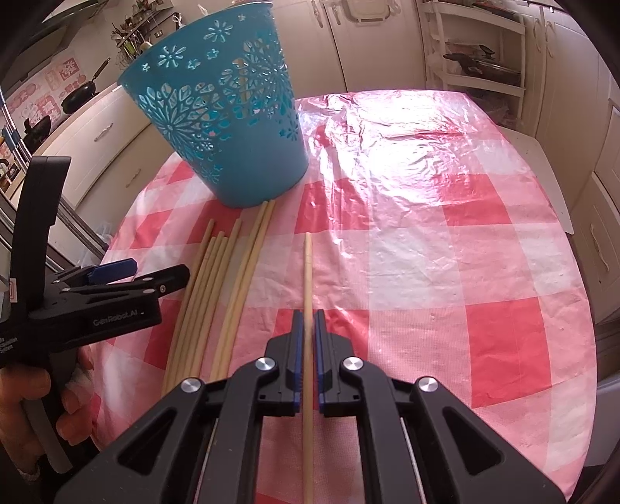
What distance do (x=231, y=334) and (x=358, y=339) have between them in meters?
0.08

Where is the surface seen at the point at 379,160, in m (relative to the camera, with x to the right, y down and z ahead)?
(0.062, -0.089, 0.195)

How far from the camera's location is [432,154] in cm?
18.4

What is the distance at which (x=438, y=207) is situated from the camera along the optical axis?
152mm

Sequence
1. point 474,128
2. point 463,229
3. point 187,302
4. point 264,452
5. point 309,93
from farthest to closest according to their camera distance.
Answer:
point 309,93, point 474,128, point 187,302, point 463,229, point 264,452

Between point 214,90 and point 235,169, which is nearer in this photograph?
point 214,90

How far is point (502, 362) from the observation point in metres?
0.09

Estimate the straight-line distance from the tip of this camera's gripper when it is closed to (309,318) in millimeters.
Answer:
4

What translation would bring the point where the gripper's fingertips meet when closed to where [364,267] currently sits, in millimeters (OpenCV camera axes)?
(32, -32, 14)

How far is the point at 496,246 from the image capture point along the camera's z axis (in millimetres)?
122

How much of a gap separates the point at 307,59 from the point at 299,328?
1120 mm

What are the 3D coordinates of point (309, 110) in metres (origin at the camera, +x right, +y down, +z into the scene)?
(-0.002, -0.213, 0.293)

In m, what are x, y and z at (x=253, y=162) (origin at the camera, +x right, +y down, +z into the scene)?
(-0.043, -0.074, 0.168)

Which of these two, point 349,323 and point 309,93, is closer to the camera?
point 349,323

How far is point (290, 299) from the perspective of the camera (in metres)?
0.14

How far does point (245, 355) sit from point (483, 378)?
0.438 ft

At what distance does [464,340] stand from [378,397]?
0.07 m

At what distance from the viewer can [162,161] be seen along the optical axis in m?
1.18

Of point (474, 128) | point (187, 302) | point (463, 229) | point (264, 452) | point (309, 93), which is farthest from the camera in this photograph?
point (309, 93)

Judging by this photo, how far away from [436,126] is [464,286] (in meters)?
0.19

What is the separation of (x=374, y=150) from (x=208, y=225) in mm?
171

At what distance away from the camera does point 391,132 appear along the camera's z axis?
21.6cm

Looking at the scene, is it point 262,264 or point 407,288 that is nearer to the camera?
point 407,288

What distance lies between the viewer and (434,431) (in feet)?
0.15

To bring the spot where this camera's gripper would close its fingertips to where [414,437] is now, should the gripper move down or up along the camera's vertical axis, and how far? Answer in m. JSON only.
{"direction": "down", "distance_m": 0.020}

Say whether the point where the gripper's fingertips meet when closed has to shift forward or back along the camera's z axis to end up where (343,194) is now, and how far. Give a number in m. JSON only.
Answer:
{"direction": "forward", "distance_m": 0.053}

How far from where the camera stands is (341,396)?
6.9 centimetres
